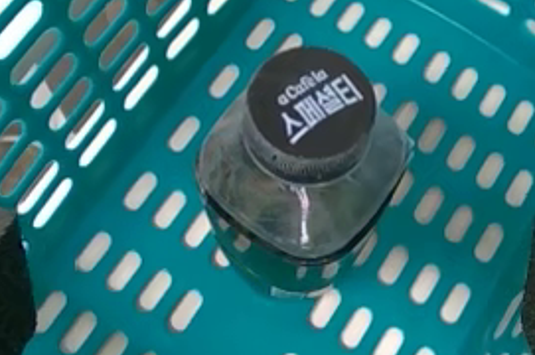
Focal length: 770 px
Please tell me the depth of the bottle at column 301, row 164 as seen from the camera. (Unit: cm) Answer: 22.4 cm.
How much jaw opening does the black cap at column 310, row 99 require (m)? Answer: 0.038 m.
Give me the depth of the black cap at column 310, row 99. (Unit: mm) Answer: 229 mm.
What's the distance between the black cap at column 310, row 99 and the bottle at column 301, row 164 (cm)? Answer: 2.0 cm.
